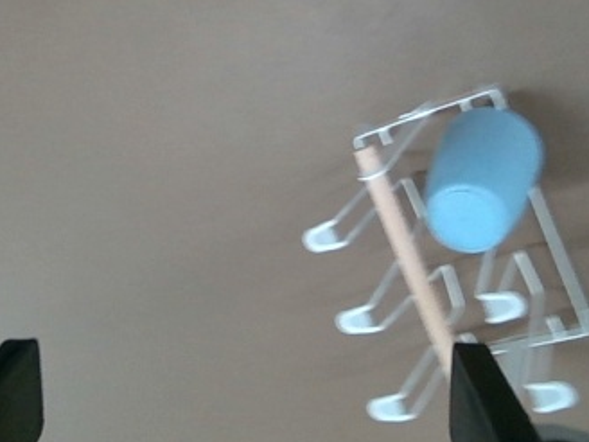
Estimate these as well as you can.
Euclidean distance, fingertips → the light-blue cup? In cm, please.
33.7
